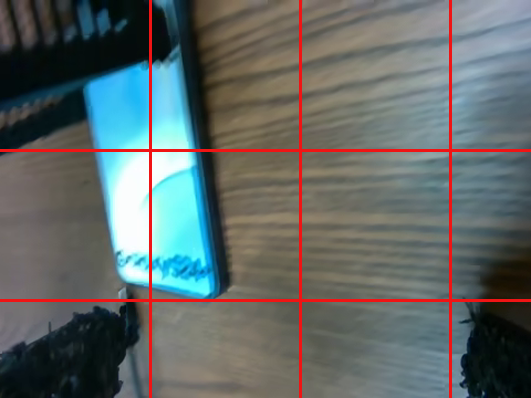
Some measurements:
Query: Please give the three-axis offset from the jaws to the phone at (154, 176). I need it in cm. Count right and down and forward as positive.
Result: (-6.5, -1.4, 7.5)
